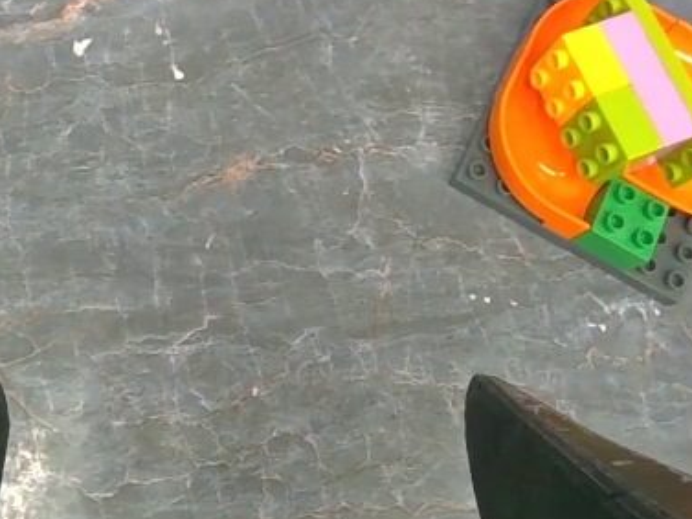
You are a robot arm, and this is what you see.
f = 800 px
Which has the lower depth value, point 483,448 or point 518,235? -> point 483,448
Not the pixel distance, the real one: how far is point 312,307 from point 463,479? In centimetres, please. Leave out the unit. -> 10.5
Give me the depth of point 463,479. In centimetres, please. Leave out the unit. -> 36.8
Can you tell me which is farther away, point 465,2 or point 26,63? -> point 465,2
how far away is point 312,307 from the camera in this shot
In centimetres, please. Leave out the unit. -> 37.0
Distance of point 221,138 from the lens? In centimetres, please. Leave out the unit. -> 38.0
